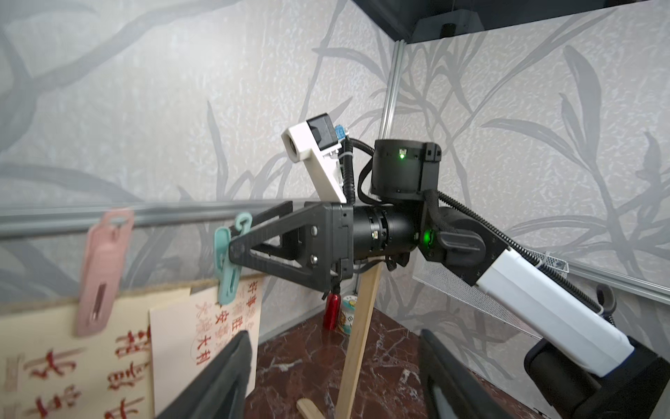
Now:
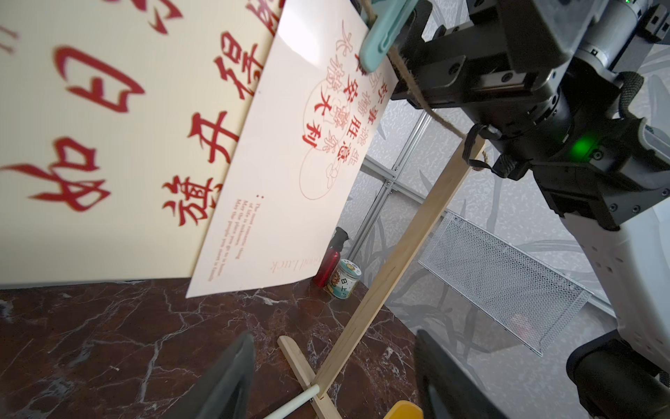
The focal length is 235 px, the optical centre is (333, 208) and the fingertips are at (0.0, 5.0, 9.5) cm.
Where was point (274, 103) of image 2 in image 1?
[166, 368]
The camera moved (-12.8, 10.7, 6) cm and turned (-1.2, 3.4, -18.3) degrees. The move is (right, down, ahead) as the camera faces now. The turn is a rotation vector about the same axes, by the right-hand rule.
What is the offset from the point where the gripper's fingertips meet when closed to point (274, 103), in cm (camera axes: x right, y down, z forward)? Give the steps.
Match in image 1: (166, 368)
Lens distortion: small, but non-square pixels can throw off triangulation
Depth ~ 11.3 cm
Right of the camera ~ -2.9 cm
Down from the camera ~ -4.7 cm
Offset = (right, down, depth) - fingertips = (-2.9, -4.7, 11.3) - (0.0, 5.0, 9.5) = (-2.9, -9.7, 1.8) cm
Between the fingers? no
